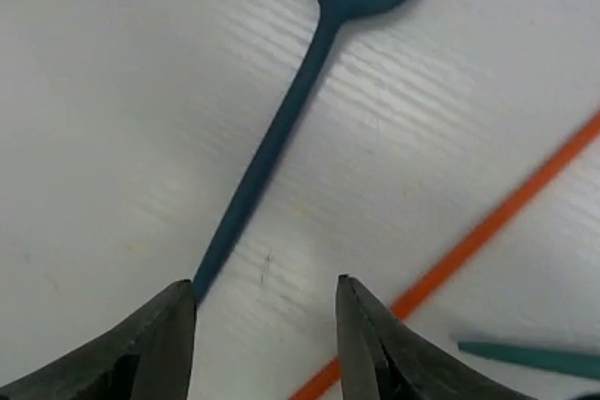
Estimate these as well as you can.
> What's the spacing between the jaw tips and the teal utensil @ (577, 365)?
About 0.107 metres straight-line.
> Relative to the gripper, is the orange stick @ (518, 202) on the left? Write 1 for yes and 0 for no.
0
> Measured only along the gripper's pointing direction, how far away from the fingertips is the orange stick @ (518, 202)?
Something like 0.044 metres.
